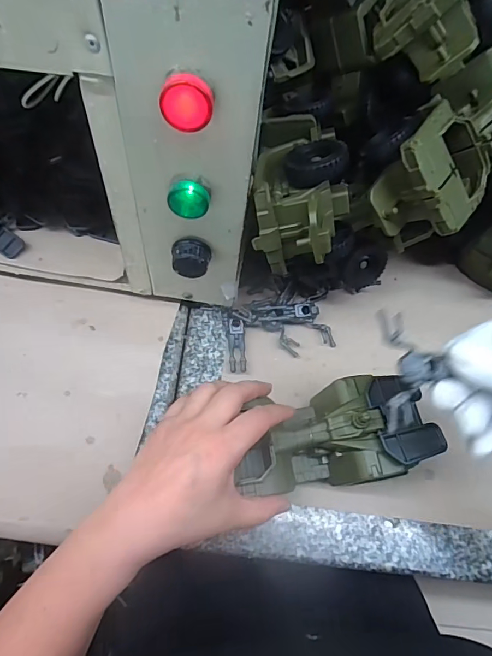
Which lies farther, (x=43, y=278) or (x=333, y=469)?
(x=43, y=278)

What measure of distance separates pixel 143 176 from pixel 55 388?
0.213 metres

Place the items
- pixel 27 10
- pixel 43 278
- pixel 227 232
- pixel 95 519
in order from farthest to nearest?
pixel 43 278 > pixel 227 232 > pixel 95 519 > pixel 27 10

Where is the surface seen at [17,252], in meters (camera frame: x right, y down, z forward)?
(-0.225, -0.073, 0.423)

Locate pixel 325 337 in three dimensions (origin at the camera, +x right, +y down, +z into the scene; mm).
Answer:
(78, 10, 428)

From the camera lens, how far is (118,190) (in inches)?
12.16

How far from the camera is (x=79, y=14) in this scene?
0.213 m

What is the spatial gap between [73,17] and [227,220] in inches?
5.80

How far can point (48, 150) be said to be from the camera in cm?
46.2

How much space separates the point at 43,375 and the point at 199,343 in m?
0.149

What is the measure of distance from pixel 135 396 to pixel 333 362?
0.192 m

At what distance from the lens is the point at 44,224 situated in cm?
43.5

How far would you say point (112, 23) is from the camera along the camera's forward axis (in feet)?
0.701

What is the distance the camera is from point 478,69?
0.347 metres

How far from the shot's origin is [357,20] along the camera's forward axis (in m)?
0.372

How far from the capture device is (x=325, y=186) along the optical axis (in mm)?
316

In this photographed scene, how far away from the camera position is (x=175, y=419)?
301 mm

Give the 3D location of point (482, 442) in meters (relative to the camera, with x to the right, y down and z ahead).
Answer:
(0.143, 0.069, 0.259)

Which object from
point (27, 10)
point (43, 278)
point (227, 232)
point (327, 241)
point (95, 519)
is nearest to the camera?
point (27, 10)

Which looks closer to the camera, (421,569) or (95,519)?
(95,519)

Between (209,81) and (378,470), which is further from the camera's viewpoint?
(378,470)

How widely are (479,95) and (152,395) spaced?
0.369m

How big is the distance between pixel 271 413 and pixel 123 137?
0.202m
